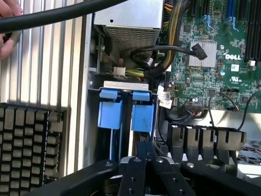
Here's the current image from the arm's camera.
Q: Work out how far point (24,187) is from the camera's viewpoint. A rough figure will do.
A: 317 millimeters
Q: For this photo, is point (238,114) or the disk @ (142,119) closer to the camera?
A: the disk @ (142,119)
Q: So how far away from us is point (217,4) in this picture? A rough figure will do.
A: 299 millimeters
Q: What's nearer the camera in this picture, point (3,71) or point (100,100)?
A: point (100,100)
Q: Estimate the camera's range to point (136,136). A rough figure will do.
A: 183 millimeters
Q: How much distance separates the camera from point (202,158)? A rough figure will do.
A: 234 millimeters
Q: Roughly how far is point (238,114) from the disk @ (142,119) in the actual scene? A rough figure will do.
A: 233 millimeters
